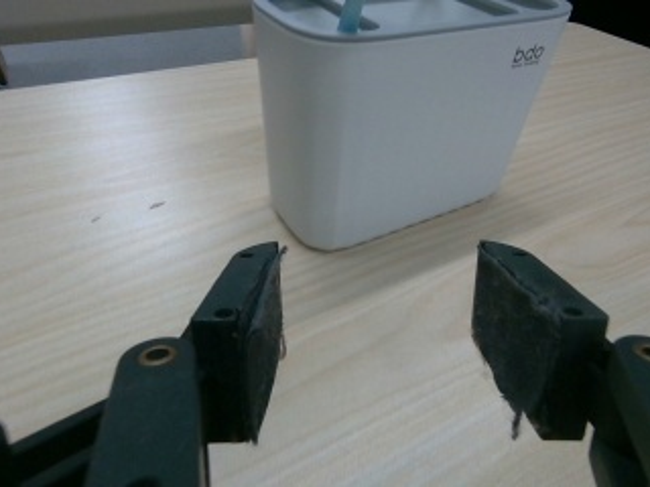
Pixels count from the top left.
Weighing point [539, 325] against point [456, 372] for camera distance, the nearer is point [539, 325].
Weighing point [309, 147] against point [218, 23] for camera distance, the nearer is point [309, 147].
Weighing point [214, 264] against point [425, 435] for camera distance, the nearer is point [425, 435].
